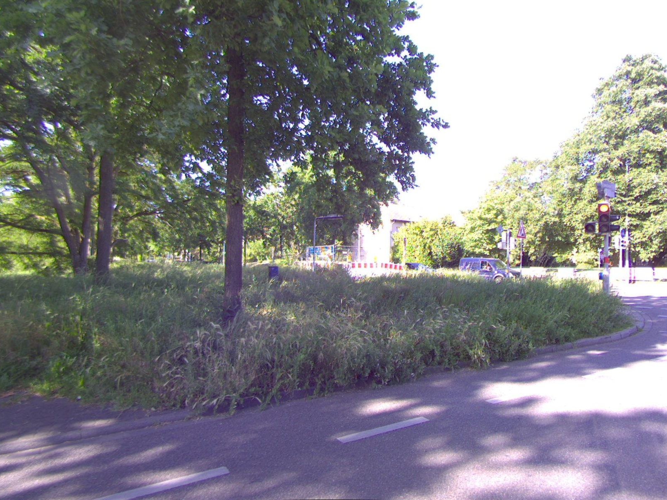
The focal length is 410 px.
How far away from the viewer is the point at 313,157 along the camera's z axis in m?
6.87

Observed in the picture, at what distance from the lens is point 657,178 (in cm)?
2754

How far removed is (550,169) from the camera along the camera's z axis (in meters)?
35.5

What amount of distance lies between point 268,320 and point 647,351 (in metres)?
6.37

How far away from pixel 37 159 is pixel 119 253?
33.6 metres

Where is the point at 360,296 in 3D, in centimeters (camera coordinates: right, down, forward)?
(53, 88, 793)

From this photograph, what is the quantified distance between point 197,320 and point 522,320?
553 cm

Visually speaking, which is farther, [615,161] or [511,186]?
[511,186]

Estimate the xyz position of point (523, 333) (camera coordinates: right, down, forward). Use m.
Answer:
(3.16, 1.33, 6.81)

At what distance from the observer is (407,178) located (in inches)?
283

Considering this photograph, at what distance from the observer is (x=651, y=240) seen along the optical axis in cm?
2956

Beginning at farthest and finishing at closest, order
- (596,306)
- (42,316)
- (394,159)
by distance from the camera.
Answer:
(596,306), (394,159), (42,316)

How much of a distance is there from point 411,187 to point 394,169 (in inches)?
21.5

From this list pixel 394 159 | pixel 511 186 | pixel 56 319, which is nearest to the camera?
pixel 56 319

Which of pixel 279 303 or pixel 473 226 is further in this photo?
pixel 473 226

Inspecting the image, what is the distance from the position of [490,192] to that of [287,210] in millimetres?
26214

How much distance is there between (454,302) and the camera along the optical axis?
8.98 meters

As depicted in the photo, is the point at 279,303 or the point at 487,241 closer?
the point at 279,303

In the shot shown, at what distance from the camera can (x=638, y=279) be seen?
95.0ft

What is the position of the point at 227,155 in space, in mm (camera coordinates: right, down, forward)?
(-1638, -1404, 6363)

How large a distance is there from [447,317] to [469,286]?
11.4ft

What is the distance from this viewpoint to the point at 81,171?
55.9 feet

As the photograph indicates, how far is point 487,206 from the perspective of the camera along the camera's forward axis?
42329 mm
